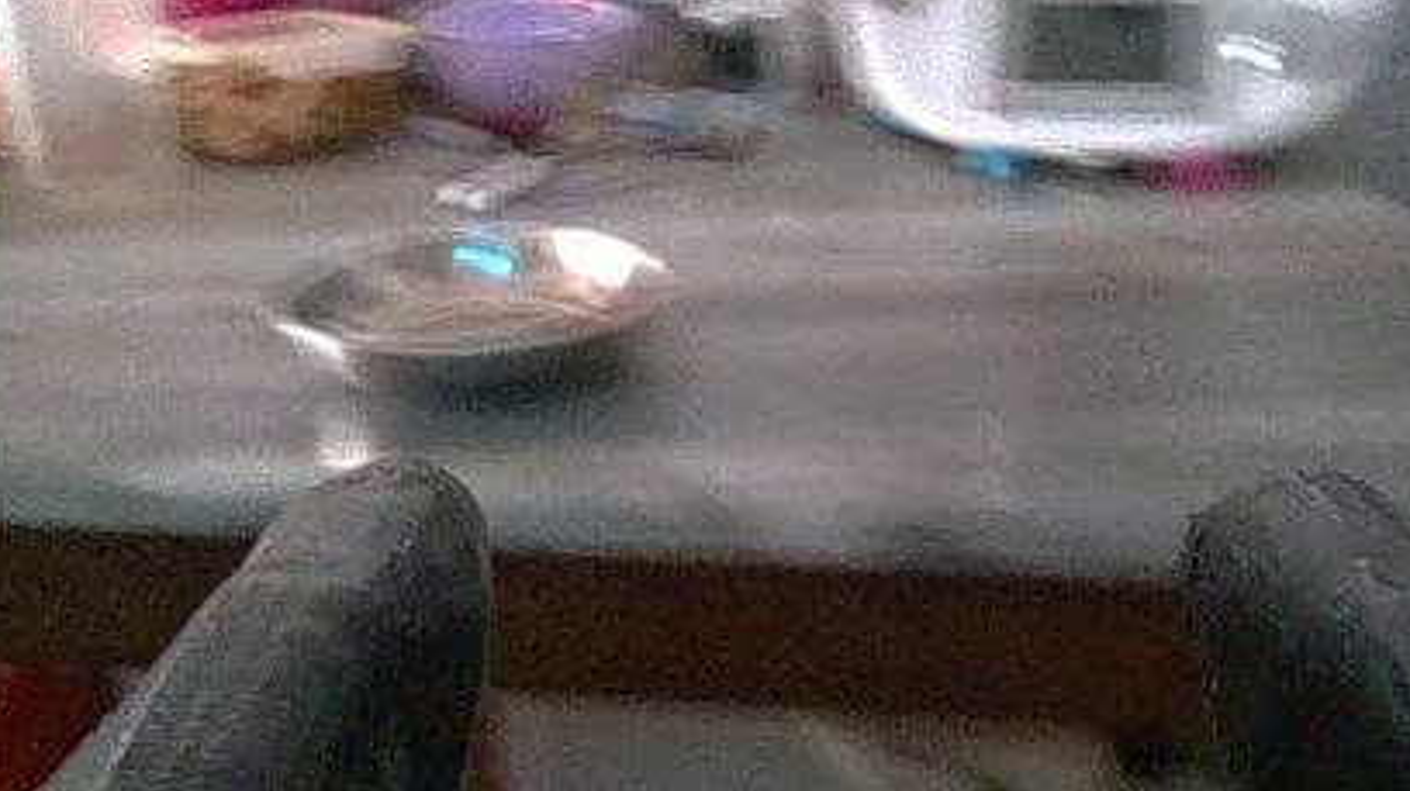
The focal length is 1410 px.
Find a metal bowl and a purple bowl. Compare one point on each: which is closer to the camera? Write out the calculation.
Metal bowl: at (464, 302), depth ≈ 53.0 cm
Purple bowl: at (509, 53), depth ≈ 81.7 cm
Depths: 53.0 < 81.7
Closer: metal bowl
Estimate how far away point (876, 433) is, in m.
0.43
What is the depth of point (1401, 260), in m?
0.58
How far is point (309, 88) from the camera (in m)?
0.79
